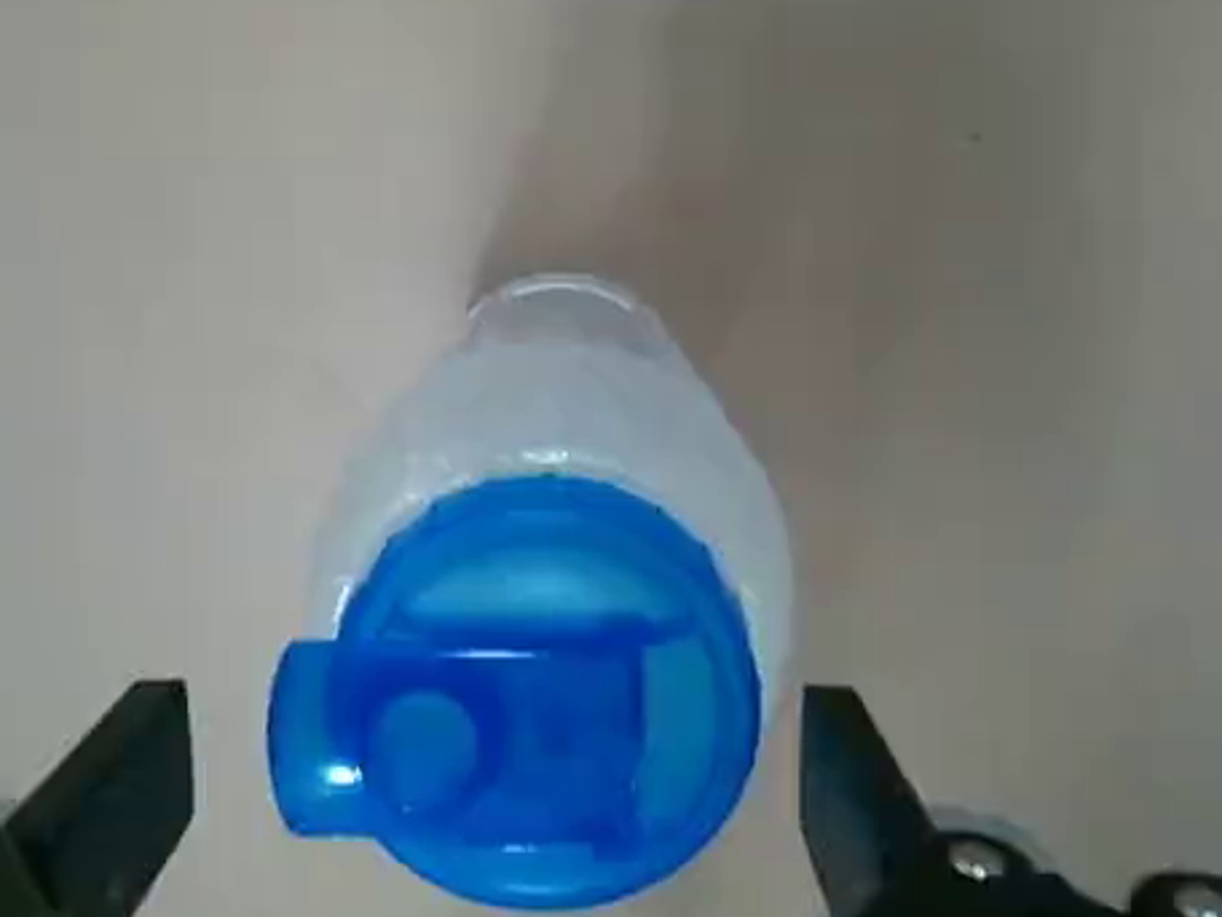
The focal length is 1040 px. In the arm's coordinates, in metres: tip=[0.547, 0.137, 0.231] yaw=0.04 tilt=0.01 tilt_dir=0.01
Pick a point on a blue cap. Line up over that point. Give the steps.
Blue cap: pixel (515, 717)
Spot straight below the gripper: (501, 700)
Offset right in the image ≈ 0.003 m
Offset up in the image ≈ 0.008 m
Image right, in the arm's axes = (cos(yaw), sin(yaw)) = (cos(0.04), sin(0.04)) = (0.999, 0.040)
Image up, in the arm's axes = (-sin(yaw), cos(yaw)) = (-0.040, 0.999)
Move = offset right × image right + offset up × image up = 0.003 × (0.999, 0.040) + 0.008 × (-0.040, 0.999) = (0.003, 0.008) m
New position = tip + move = (0.547, 0.137) + (0.003, 0.008) = (0.550, 0.145) m
Length of the move = √(0.003² + 0.008²) = 0.009 m
Lined up already (within 0.02 m)? 0.009 < 0.02, so yes
